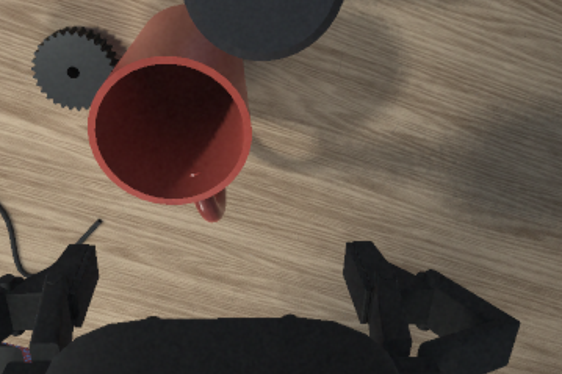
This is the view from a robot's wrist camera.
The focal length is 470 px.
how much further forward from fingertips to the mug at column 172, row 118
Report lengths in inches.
Roughly 4.6 in.
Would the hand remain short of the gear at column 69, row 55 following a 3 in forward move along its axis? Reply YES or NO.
YES.
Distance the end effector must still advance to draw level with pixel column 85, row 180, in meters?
Approx. 0.147 m.
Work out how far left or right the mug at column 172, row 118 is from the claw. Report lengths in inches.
1.1 in to the left, roughly.
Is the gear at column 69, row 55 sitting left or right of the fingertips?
Left, that's it.
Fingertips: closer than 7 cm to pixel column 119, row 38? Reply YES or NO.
NO.
